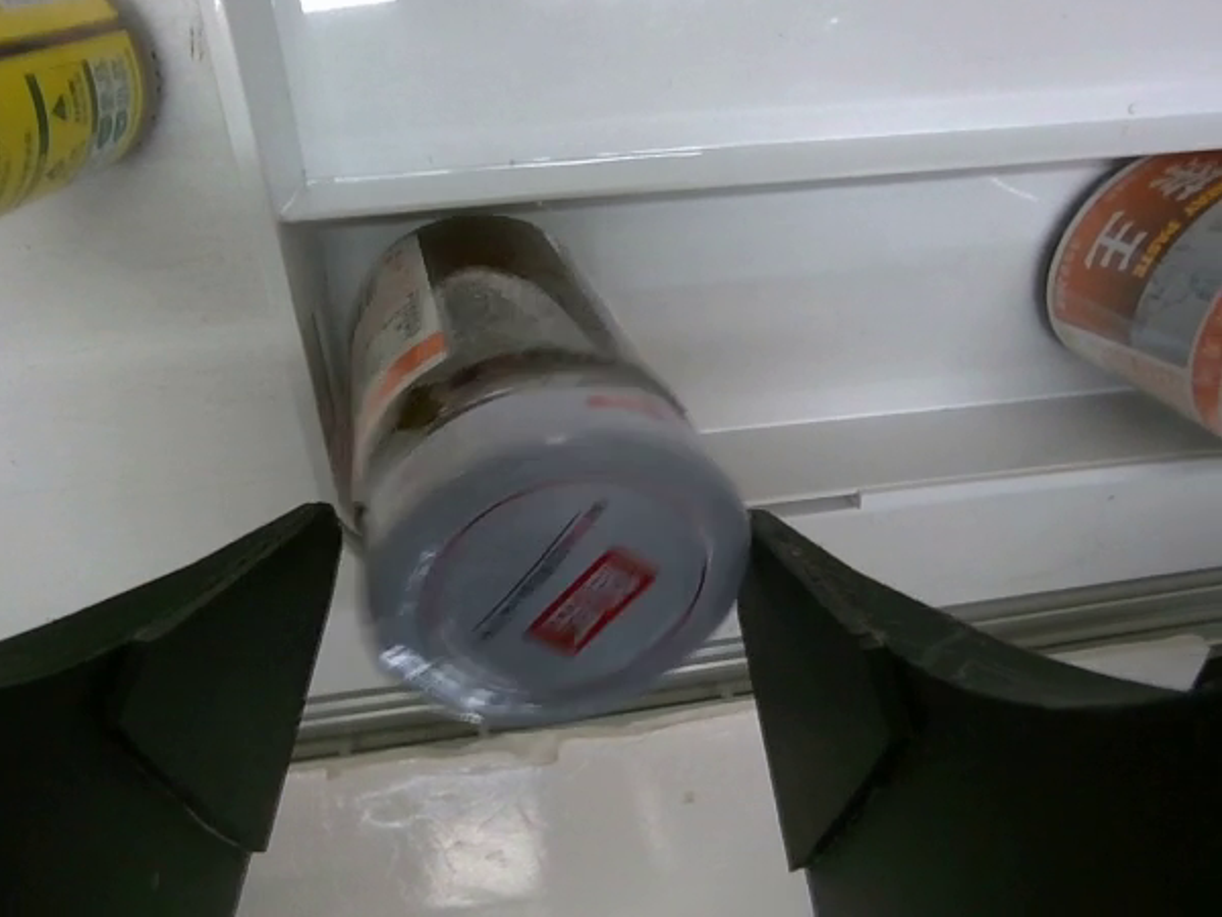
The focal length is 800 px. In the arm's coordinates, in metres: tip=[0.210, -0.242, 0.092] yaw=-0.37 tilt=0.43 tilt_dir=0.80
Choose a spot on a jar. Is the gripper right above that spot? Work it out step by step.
Jar: at (554, 530)
Where the gripper would land: (530, 525)
Offset right in the image ≈ -0.001 m
Offset up in the image ≈ 0.024 m
Image right, in the arm's axes = (cos(yaw), sin(yaw)) = (cos(-0.37), sin(-0.37)) = (0.932, -0.362)
Image up, in the arm's axes = (-sin(yaw), cos(yaw)) = (0.362, 0.932)
Move = offset right * image right + offset up * image up = -0.001 * (0.932, -0.362) + 0.024 * (0.362, 0.932) = (0.008, 0.023) m
New position = tip + move = (0.210, -0.242) + (0.008, 0.023) = (0.218, -0.219) m
Length of the move = sqrt(0.008^2 + 0.023^2) = 0.024 m
Lined up (within 0.02 m)? 0.024 >= 0.02, so no
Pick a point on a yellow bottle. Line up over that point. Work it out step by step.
Yellow bottle: at (37, 76)
Where the gripper would land: (530, 525)
Offset right in the image ≈ -0.074 m
Offset up in the image ≈ 0.077 m
Image right, in the arm's axes = (cos(yaw), sin(yaw)) = (cos(-0.37), sin(-0.37)) = (0.932, -0.362)
Image up, in the arm's axes = (-sin(yaw), cos(yaw)) = (0.362, 0.932)
Move = offset right * image right + offset up * image up = -0.074 * (0.932, -0.362) + 0.077 * (0.362, 0.932) = (-0.041, 0.099) m
New position = tip + move = (0.210, -0.242) + (-0.041, 0.099) = (0.169, -0.143) m
Length of the move = sqrt((-0.041)^2 + 0.099^2) = 0.107 m
Lined up before moving (within 0.02 m)? 0.107 >= 0.02, so no
